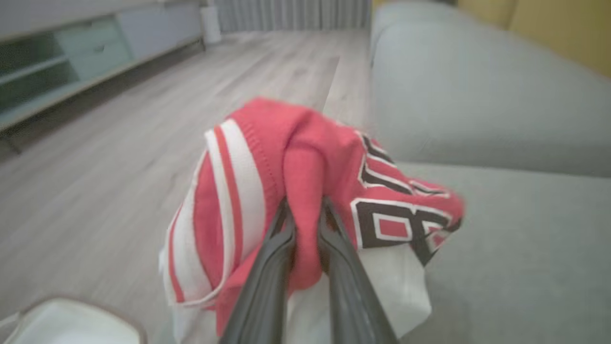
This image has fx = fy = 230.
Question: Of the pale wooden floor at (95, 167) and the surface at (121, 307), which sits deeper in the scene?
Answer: My answer is the pale wooden floor at (95, 167).

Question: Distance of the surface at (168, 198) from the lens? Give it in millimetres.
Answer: It's 822 millimetres away.

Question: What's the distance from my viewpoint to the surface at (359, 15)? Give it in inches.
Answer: 116.6 inches or so.

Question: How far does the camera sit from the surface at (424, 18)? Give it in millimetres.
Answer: Around 1123 millimetres.

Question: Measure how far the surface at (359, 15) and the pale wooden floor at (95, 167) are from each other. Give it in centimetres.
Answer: Close to 329.1 centimetres.

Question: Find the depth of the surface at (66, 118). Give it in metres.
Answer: 1.420 metres from the camera.

